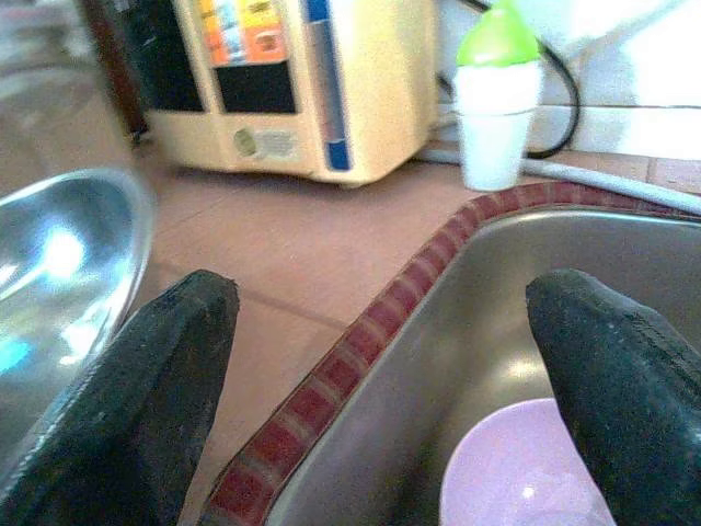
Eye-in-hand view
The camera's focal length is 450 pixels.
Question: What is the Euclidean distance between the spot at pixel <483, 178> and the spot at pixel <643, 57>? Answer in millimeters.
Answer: 142 millimeters.

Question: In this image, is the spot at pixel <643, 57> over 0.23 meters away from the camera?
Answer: Yes.

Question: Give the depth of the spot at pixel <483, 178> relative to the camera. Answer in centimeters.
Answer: 29.7 centimeters.

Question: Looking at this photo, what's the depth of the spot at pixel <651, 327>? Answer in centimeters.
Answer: 6.9 centimeters.

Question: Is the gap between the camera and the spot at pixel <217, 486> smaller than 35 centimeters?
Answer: Yes.

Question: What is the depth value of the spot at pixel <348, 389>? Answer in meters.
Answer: 0.179 meters.

